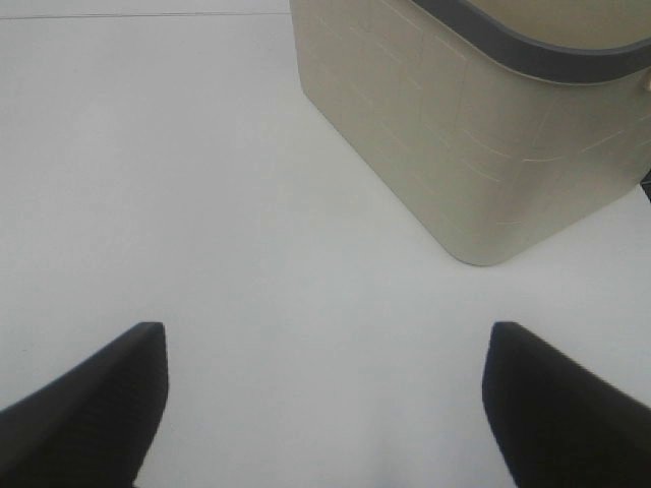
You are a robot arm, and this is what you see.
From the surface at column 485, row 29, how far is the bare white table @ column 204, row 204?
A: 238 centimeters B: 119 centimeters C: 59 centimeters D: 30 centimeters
D

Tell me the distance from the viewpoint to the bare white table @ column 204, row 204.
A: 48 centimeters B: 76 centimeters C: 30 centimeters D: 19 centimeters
A

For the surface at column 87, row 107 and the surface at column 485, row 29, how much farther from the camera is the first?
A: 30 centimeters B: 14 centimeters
A

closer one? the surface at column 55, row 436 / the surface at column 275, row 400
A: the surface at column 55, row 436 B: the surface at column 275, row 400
A

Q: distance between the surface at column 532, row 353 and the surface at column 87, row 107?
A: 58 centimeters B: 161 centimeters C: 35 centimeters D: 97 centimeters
A

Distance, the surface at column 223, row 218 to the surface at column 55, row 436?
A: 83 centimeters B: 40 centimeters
B

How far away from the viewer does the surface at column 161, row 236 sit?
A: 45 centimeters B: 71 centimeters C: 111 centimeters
A

